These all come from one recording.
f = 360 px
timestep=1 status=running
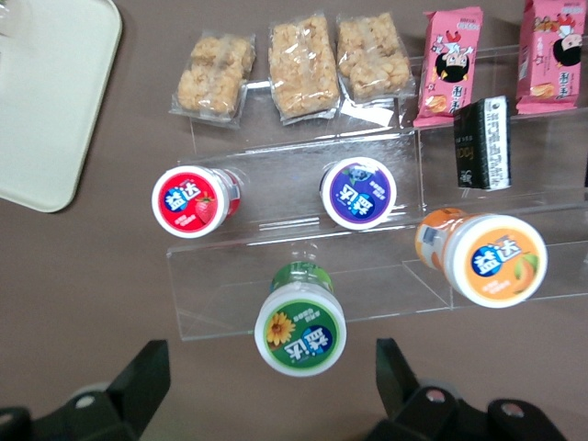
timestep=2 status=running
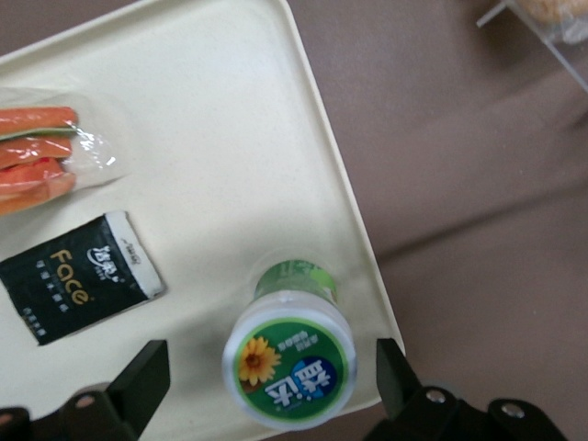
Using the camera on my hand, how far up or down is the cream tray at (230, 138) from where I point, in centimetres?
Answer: Up 9.4 centimetres.
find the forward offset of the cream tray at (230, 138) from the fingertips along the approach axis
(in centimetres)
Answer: ~6.6 centimetres.
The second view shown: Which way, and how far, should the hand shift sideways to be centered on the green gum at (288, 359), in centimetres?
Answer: Right 0.6 centimetres.
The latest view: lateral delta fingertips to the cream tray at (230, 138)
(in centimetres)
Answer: Left 3.1 centimetres.
